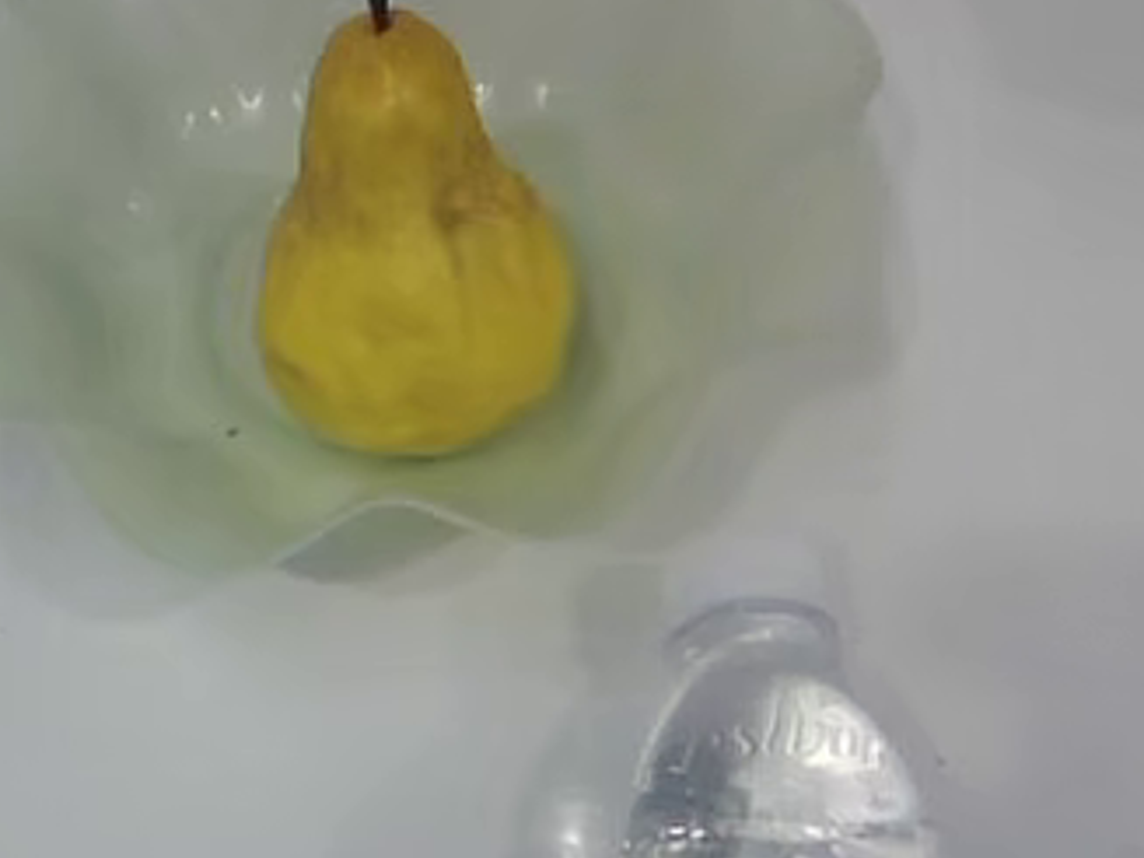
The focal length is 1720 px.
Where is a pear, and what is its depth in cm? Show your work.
Location: (418, 292)
Endpoints: (378, 455), (472, 81)
Size in pixels = √((472 - 378)² + (455 - 81)²) = 386 px
Actual size ≈ 7.7 cm
Distance from the camera = focal length · actual size / size in pixels = 1720 · 7.7 / 386 = 34.3 cm
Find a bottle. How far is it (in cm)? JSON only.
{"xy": [781, 824], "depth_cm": 28.6}
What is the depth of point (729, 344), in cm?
36.7
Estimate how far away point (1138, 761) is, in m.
0.348
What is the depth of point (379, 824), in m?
0.343
